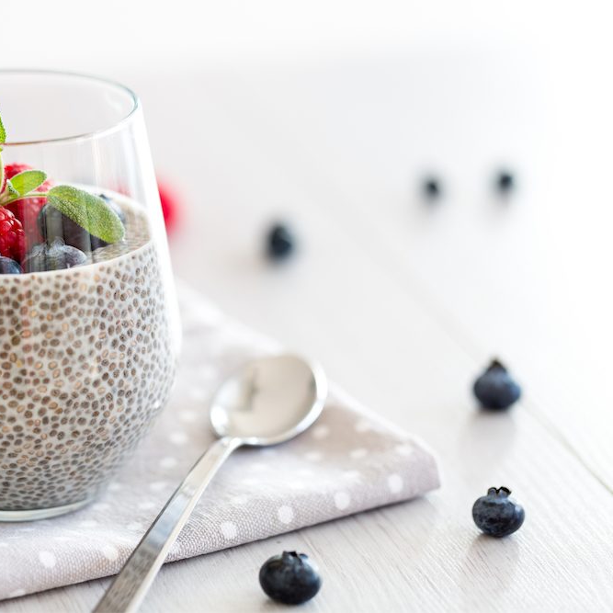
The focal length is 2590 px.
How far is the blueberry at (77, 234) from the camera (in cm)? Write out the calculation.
Edges: (40, 233), (125, 216)
Physical size ~ 2.1 cm
Size in pixels = sqrt((125 - 40)**2 + (233 - 216)**2) = 87 px
Distance from the camera = focal length * physical size / size in pixels = 2590 * 2.1 / 87 = 62.5 cm
